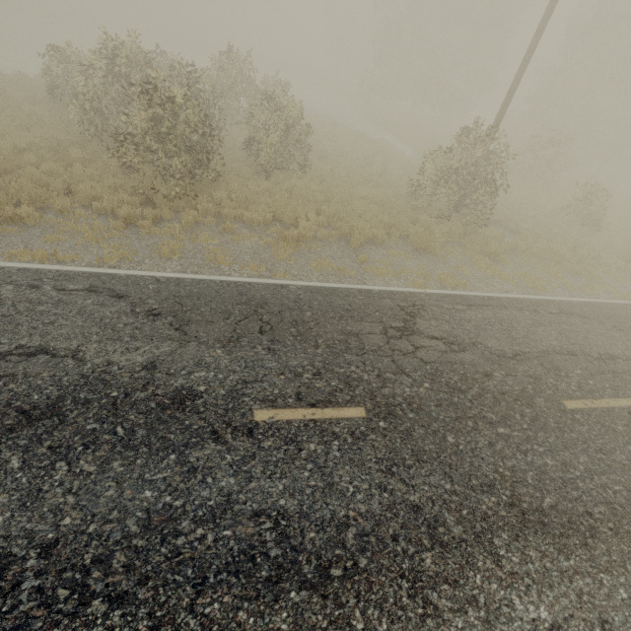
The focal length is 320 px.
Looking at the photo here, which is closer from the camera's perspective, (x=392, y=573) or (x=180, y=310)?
(x=392, y=573)

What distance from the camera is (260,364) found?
5.47m

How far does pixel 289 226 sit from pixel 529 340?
293 inches

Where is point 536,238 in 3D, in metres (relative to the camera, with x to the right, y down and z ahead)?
(9.25, -3.23, 13.18)

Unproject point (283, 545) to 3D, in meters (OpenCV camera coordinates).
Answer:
(-0.37, 2.63, 3.61)

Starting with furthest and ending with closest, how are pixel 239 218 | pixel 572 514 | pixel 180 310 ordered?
1. pixel 239 218
2. pixel 180 310
3. pixel 572 514

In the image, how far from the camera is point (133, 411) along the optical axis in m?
4.43

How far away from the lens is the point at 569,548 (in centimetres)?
416

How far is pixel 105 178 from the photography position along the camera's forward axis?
9578 mm

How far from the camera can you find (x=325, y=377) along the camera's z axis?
551 cm

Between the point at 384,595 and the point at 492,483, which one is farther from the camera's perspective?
the point at 492,483

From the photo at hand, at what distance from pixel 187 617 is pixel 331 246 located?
8517 mm

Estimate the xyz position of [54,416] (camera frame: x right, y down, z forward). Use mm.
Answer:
(-3461, 1341, 4188)

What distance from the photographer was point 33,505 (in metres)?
3.46

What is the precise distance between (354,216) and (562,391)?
8.27 meters

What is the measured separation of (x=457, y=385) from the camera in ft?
19.5

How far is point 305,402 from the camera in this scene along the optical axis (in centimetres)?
504

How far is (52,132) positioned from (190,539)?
14568mm

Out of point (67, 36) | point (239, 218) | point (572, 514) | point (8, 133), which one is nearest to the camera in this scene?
point (572, 514)

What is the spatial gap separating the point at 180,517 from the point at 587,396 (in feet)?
24.7

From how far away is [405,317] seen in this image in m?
7.29

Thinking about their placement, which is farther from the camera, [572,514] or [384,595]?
[572,514]
